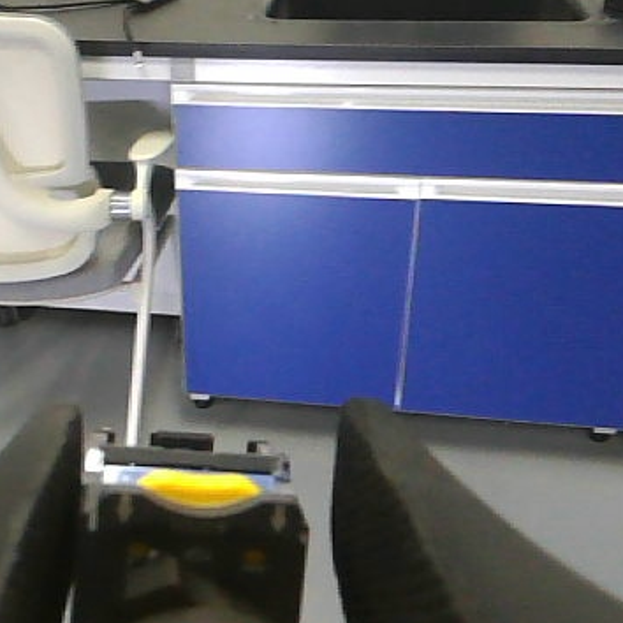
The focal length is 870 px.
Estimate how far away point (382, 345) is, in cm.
154.6
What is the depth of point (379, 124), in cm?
133.3
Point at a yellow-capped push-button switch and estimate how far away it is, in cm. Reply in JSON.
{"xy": [203, 490], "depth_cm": 9.8}
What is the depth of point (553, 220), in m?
1.379
